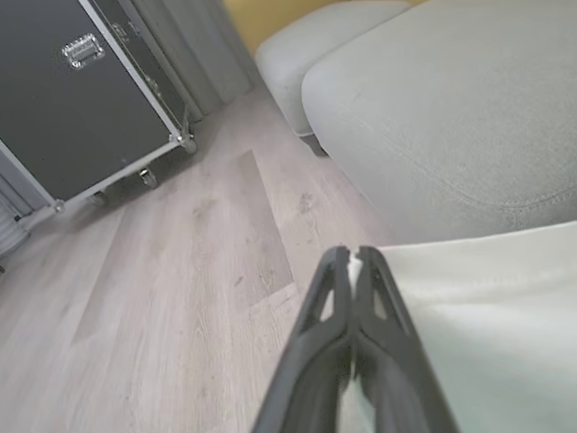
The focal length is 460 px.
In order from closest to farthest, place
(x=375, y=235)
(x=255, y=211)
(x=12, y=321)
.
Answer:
1. (x=375, y=235)
2. (x=255, y=211)
3. (x=12, y=321)

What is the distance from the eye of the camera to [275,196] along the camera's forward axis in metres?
1.611

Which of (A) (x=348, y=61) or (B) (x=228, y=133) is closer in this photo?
(A) (x=348, y=61)

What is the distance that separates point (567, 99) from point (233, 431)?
0.764 metres

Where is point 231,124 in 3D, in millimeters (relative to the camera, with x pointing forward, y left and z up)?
(2753, 325, 537)

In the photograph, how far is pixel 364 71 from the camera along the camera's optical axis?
1.006m

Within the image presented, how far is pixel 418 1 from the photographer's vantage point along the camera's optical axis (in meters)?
1.639

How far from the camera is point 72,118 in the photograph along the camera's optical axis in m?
2.237

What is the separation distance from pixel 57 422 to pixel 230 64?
2.635m

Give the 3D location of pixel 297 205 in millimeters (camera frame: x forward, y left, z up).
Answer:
(1473, -33, 36)

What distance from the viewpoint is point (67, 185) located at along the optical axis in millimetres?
2356

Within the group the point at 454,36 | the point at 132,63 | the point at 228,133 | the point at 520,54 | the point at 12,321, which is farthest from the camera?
the point at 228,133

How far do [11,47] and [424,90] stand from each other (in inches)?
78.96

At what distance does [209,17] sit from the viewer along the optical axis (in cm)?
315.4

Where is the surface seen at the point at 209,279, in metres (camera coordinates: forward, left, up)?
(1.371, 0.225, -0.183)

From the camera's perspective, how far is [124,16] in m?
2.745

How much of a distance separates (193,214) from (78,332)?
58.4 centimetres

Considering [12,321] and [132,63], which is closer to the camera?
[12,321]

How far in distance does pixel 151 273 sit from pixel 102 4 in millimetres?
1469

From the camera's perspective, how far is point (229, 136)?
8.404 feet

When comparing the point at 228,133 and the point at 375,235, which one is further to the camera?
the point at 228,133

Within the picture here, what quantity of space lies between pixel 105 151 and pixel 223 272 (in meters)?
1.274

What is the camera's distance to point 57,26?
6.824 feet
